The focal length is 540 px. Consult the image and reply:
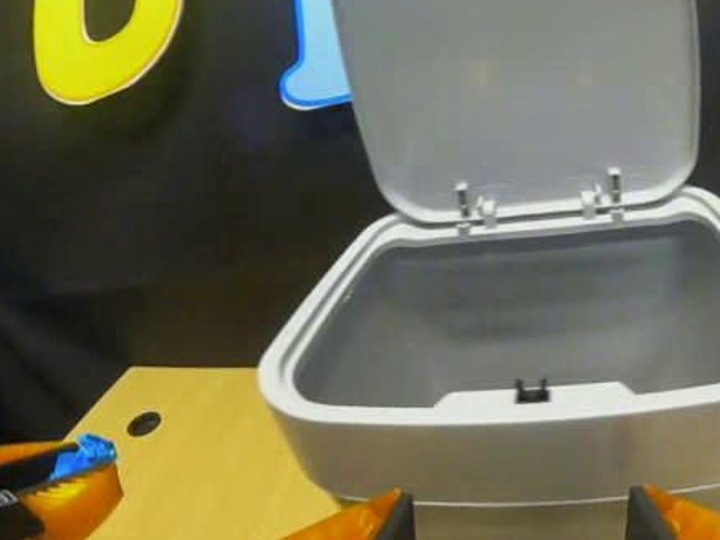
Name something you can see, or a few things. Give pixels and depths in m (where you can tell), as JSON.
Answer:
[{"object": "blue paper", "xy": [86, 459]}, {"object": "bin", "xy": [537, 441], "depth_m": 0.131}]

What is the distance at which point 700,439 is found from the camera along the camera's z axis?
0.381 feet

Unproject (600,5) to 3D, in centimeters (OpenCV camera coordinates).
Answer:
(10.8, -15.1, 21.3)

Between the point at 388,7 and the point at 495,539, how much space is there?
10.91 inches

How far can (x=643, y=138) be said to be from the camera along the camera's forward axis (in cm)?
24.5

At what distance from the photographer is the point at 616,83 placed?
23.3 centimetres

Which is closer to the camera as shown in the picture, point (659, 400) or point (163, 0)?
point (659, 400)

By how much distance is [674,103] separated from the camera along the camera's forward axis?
0.23 meters

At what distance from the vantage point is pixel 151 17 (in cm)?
49.0

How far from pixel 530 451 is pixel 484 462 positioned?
15 millimetres

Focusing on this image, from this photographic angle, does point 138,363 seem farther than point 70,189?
Yes

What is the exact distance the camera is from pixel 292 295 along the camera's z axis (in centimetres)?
61.7

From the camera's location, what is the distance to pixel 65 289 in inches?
27.72

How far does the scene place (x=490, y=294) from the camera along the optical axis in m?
0.32

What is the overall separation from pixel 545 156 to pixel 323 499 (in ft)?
1.27

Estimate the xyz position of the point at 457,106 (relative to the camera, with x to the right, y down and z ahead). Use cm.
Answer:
(4.8, -9.9, 26.8)

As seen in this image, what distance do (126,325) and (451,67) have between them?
640mm

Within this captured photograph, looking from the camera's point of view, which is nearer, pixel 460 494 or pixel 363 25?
pixel 460 494
